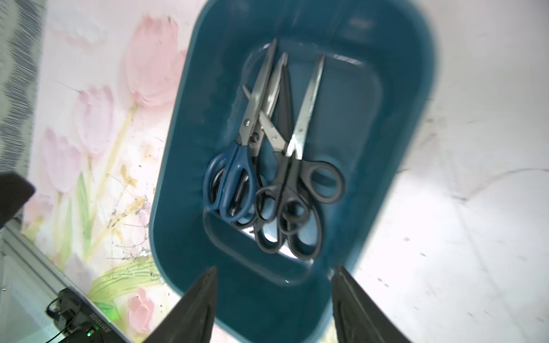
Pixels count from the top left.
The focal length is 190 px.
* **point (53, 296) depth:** 33 centimetres.
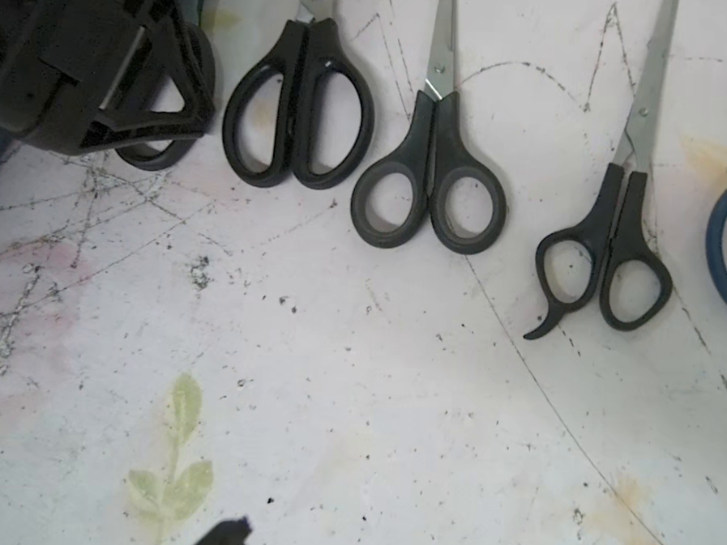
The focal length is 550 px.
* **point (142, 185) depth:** 27 centimetres.
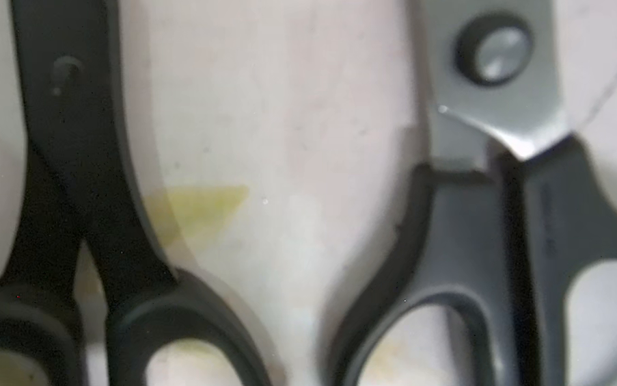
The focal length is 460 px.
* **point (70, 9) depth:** 6 centimetres.
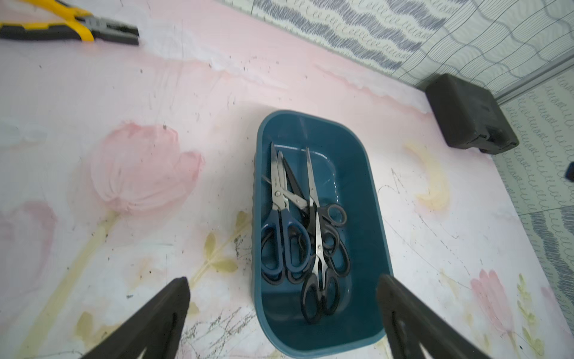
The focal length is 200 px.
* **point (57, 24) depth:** 25 centimetres.
